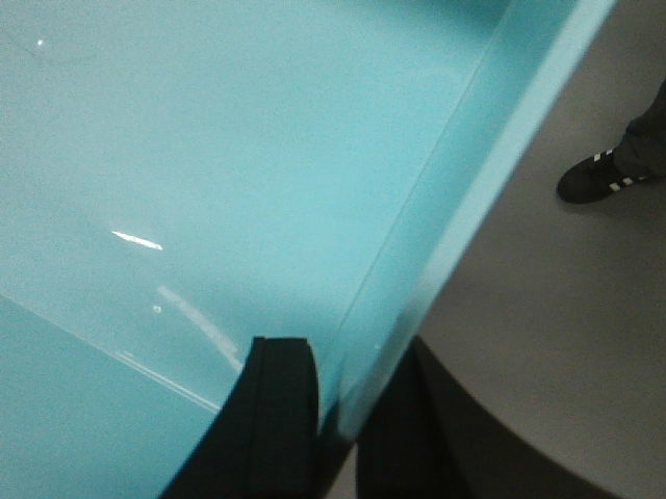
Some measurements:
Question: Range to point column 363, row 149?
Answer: 19.9 centimeters.

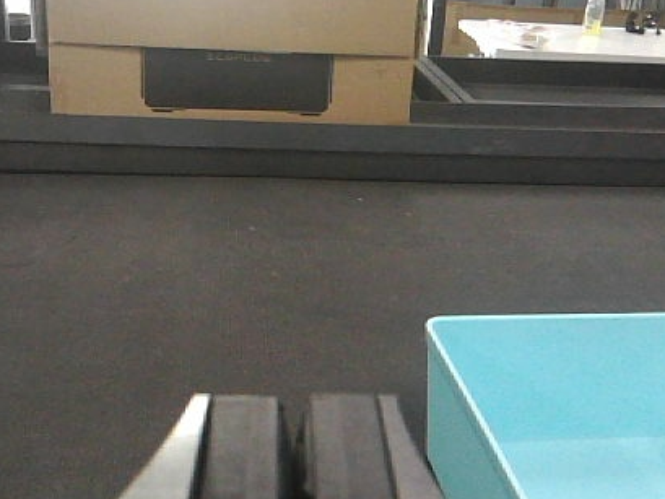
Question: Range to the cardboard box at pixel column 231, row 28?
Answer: 97.9 centimeters.

